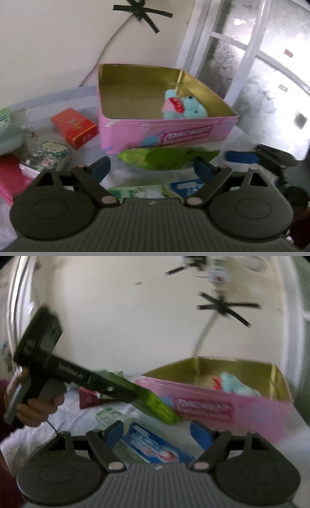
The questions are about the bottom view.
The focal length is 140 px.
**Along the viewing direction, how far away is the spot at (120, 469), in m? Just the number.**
0.052

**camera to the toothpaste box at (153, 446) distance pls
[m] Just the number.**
0.168

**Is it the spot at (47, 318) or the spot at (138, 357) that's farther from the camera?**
spot at (138, 357)

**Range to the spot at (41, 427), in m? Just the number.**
0.262

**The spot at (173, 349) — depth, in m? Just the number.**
0.541

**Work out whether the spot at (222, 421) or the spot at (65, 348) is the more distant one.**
spot at (65, 348)

